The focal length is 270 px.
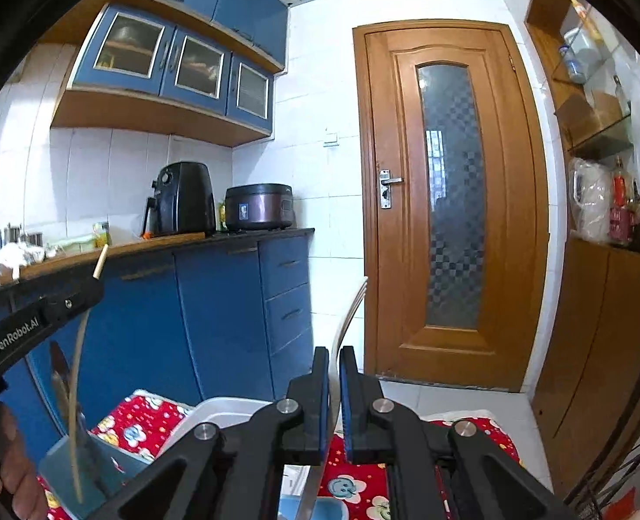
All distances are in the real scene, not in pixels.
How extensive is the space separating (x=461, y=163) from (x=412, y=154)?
225 mm

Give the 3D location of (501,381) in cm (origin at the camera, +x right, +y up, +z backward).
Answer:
(90.2, -57.9, -100.0)

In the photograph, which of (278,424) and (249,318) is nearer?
(278,424)

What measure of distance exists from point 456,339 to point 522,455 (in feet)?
2.099

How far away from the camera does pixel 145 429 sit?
26.1 centimetres

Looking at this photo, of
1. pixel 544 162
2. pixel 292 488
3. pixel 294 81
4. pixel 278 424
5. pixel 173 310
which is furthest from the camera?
pixel 294 81

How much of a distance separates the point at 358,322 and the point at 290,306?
1.178ft

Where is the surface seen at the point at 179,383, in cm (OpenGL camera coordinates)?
(-40.8, -34.1, -63.1)

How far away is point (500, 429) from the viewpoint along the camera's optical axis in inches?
9.05

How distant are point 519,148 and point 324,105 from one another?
3.141 ft

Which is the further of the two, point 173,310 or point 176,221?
point 176,221

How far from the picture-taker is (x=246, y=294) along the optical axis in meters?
0.929

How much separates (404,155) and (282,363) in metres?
1.091

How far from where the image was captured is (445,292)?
1112mm

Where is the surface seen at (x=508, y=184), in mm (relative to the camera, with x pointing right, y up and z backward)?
(802, 349, -916)

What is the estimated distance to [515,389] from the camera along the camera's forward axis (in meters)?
0.965

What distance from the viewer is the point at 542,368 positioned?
0.799 m

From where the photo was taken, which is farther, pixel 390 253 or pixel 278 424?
pixel 390 253

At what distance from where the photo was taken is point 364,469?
0.217m

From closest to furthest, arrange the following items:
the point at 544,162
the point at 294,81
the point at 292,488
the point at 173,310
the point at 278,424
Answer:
the point at 278,424, the point at 292,488, the point at 173,310, the point at 544,162, the point at 294,81

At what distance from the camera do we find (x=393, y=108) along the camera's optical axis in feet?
3.542

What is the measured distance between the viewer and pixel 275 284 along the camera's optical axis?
3.562ft

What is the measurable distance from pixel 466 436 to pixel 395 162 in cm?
120.9
